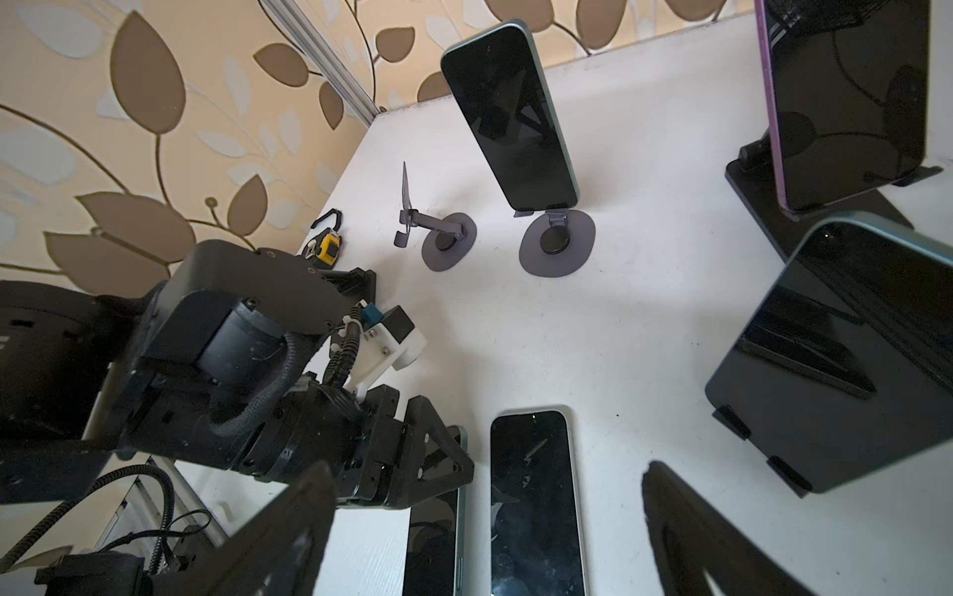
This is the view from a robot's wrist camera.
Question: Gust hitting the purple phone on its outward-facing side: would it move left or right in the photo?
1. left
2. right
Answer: 1

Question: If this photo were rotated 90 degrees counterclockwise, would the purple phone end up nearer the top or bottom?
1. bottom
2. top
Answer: 2

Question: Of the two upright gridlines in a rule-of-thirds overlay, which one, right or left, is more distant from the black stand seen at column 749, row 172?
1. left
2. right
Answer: 1

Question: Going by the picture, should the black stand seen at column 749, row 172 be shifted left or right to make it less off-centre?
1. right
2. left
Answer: 2

